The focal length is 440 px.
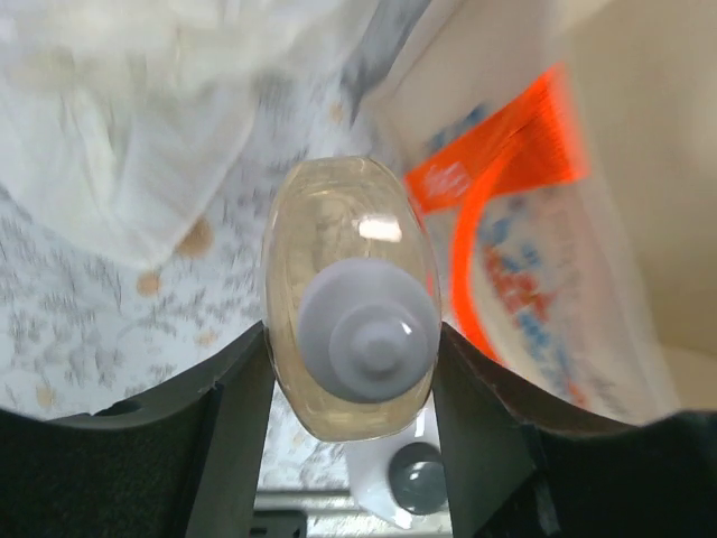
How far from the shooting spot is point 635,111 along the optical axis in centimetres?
29.5

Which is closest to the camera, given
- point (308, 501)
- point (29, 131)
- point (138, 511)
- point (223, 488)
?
point (138, 511)

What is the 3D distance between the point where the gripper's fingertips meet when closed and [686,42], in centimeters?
25.2

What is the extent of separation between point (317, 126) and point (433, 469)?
28.4cm

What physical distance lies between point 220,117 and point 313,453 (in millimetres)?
307

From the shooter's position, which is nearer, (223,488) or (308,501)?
(223,488)

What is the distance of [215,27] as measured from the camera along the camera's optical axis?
304 millimetres

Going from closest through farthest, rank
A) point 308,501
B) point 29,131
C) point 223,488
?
point 223,488 < point 29,131 < point 308,501

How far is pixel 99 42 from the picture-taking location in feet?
0.976

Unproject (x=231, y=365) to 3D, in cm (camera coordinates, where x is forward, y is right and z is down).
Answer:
(10.1, -3.0, 2.1)

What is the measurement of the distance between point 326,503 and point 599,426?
0.405 metres

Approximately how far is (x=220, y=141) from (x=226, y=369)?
30.3cm

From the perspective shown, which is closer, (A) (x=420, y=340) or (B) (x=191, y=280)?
(A) (x=420, y=340)

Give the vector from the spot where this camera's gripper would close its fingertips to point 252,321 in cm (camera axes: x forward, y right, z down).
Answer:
(23.7, -9.3, 2.2)

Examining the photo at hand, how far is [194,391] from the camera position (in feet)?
0.281

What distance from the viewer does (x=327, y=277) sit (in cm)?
12.2

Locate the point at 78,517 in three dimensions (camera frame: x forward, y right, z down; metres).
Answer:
(0.052, -0.034, 0.029)

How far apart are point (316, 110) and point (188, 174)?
0.395 ft

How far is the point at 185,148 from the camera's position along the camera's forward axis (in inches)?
13.88

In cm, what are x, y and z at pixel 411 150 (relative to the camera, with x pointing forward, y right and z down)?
(34.7, 4.0, -9.9)

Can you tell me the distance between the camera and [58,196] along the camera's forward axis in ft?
1.126

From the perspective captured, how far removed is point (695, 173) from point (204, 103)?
0.363 metres

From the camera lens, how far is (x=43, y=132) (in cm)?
33.5

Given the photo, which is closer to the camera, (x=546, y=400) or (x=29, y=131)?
(x=546, y=400)

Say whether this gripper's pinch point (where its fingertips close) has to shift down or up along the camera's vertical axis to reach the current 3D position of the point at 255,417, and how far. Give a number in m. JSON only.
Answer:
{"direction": "down", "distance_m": 0.020}

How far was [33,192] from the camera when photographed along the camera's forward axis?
1.127ft

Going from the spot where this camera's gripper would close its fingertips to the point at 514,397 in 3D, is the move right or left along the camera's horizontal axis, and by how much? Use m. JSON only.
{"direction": "right", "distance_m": 0.033}
